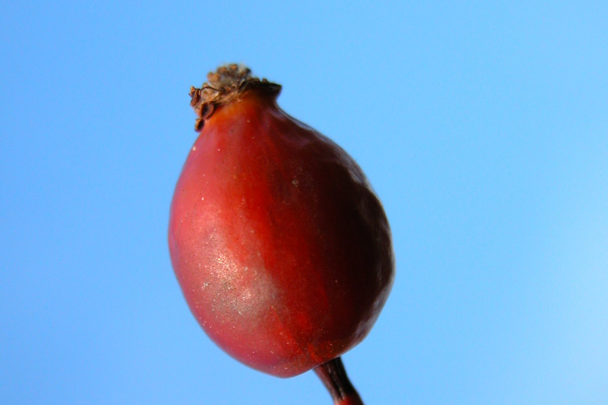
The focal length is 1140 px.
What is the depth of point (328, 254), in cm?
7.0
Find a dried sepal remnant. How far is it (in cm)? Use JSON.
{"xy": [225, 89], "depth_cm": 7.6}
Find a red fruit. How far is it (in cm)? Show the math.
Pixel: (276, 231)
Edge pixels: (221, 69), (318, 365)
Size in the image = √((318 − 221)² + (365 − 69)²) = 311 px
True size ≈ 2.0 cm
Distance from the camera = focal length × true size ÷ size in the image = 1140 × 2.0 ÷ 311 = 7.3 cm
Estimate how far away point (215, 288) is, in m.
0.07
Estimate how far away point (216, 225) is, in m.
0.07
